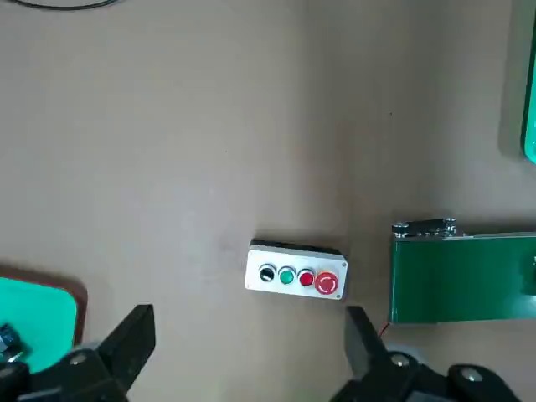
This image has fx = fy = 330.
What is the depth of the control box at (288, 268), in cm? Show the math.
True size ≈ 16.9 cm
Endpoints: (247, 264), (346, 275)
Size in the image = √((346 - 247)² + (275 - 264)²) = 100 px
Distance = focal length × true size / size in the image = 330 × 16.9 / 100 = 55.8 cm
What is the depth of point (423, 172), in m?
0.59
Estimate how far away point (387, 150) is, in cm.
58.5
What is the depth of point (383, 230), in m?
0.61
